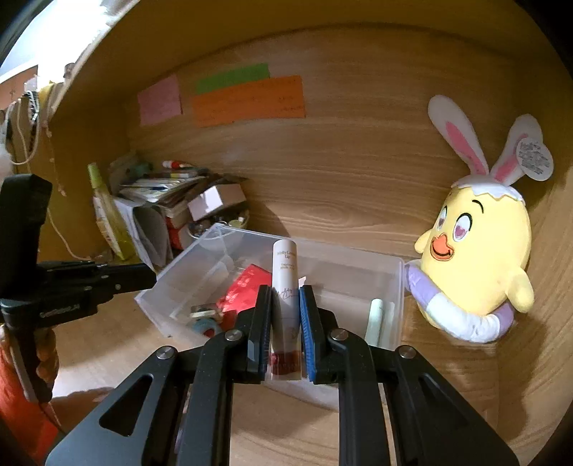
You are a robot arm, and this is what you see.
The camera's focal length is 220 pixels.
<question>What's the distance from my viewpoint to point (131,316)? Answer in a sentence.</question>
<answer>That's 272 mm.</answer>
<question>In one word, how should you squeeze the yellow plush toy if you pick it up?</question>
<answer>Gently</answer>
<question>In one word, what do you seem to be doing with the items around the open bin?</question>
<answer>Tidying</answer>
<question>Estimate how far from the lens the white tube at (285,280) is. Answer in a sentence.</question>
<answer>It's roughly 118 mm from the lens.</answer>
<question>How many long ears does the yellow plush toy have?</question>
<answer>Two ears</answer>
